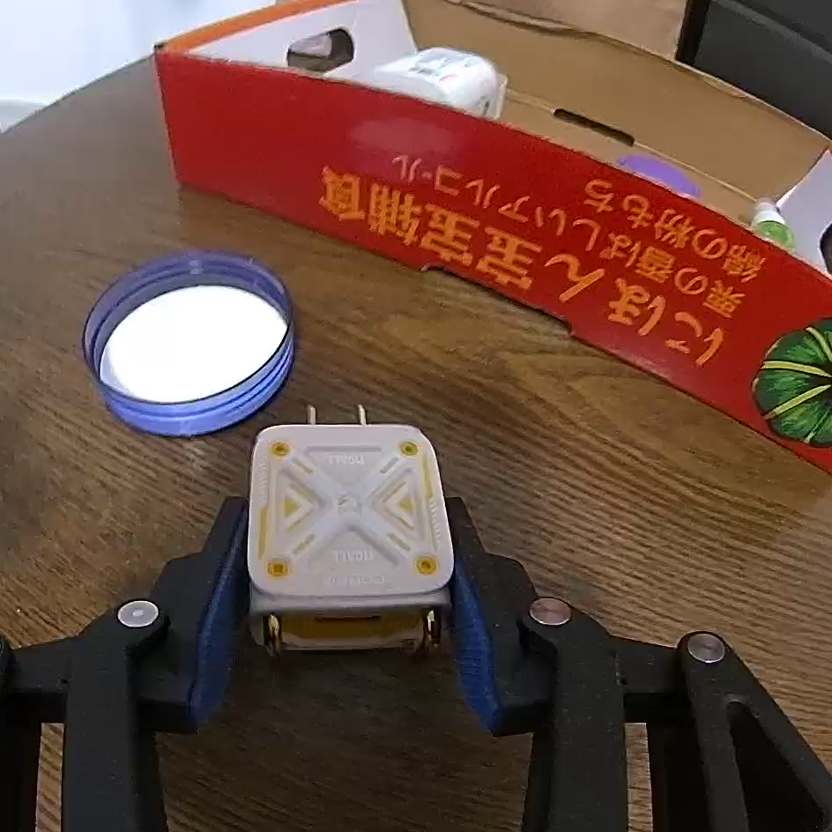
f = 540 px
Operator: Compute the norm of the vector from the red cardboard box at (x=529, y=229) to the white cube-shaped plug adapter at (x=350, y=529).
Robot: 111 mm.
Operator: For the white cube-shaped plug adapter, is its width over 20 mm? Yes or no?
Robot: Yes.
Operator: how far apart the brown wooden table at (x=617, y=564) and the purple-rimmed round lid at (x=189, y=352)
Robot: 142 mm.
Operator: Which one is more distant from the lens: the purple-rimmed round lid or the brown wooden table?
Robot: The purple-rimmed round lid.
